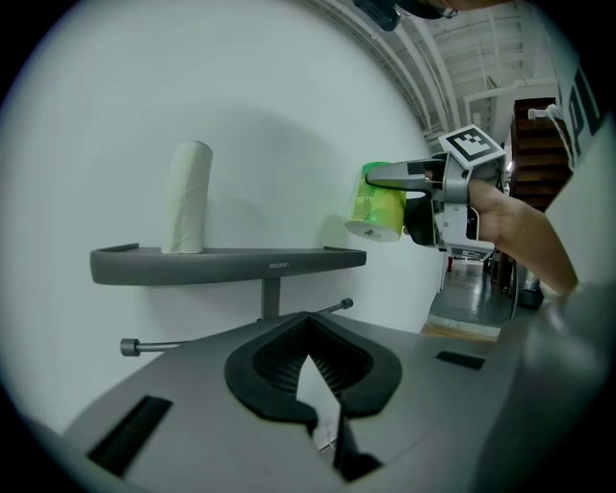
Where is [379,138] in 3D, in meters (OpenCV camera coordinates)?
(0.243, -0.365, 0.397)

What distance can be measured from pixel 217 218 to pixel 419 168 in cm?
25.7

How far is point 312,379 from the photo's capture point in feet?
0.879

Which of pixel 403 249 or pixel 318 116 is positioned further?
pixel 403 249

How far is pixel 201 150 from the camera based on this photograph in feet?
0.318

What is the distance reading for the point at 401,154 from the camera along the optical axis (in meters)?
0.522

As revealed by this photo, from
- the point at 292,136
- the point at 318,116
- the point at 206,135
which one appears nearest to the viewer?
the point at 206,135

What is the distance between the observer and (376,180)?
0.566ft

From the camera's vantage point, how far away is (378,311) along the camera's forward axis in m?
0.424

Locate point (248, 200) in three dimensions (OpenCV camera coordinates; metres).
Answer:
(-0.080, -0.061, 0.184)

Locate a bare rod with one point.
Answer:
[159,346]

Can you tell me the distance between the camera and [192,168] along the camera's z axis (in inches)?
3.71

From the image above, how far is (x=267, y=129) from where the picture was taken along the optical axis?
7.41 inches

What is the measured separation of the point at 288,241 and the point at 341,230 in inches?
4.86

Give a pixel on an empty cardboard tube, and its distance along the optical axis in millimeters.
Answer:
(188, 197), 97 millimeters

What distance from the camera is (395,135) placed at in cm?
49.1

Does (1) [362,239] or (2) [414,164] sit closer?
(2) [414,164]

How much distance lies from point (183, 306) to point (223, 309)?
52mm

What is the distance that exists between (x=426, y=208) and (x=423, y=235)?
0.042 m
